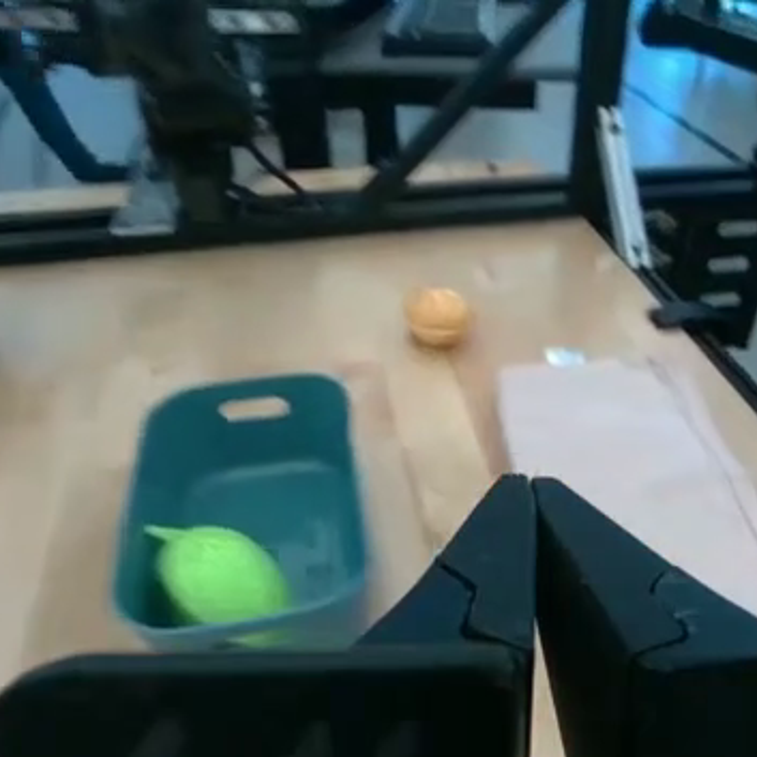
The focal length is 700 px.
Give the along-axis distance from the fingertip plane to the beige cloth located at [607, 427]. Roughly is fine. -> 296 millimeters
Give the along-axis distance from the fingertip plane to the teal tupperware. Roughly is fine. -> 262 millimeters
Should the TCP slide left or right to align with the teal tupperware? -> left
How far does the beige cloth sit to either side of the jaws? Roughly is fine. -> 72 millimeters right
